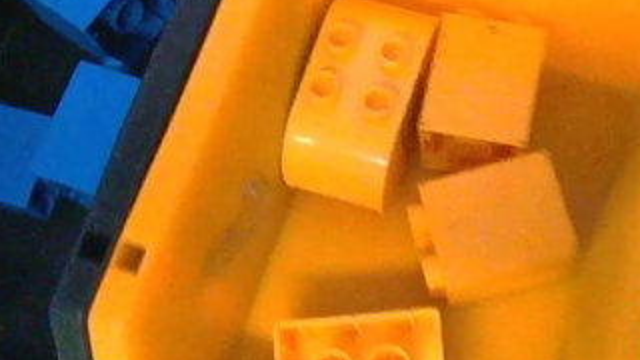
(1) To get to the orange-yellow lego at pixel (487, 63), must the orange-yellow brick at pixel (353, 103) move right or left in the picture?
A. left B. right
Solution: B
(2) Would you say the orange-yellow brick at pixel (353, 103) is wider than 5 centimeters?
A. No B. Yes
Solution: A
